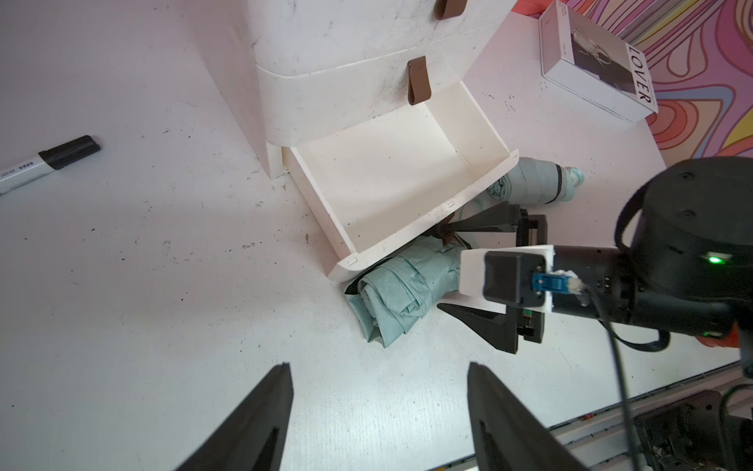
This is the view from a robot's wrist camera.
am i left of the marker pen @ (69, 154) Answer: No.
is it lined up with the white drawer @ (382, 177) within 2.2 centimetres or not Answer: Yes.
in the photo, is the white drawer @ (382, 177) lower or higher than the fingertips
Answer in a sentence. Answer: The white drawer @ (382, 177) is higher in the photo.
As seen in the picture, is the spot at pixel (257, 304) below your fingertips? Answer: No.
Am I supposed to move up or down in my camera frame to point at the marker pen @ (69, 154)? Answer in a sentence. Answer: As shown by the wrist cam, the gripper reaches the marker pen @ (69, 154) in aim by moving up.
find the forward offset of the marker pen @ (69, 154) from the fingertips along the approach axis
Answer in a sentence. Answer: The fingertips would draw level with the marker pen @ (69, 154) after a forward move of 18.4 centimetres.
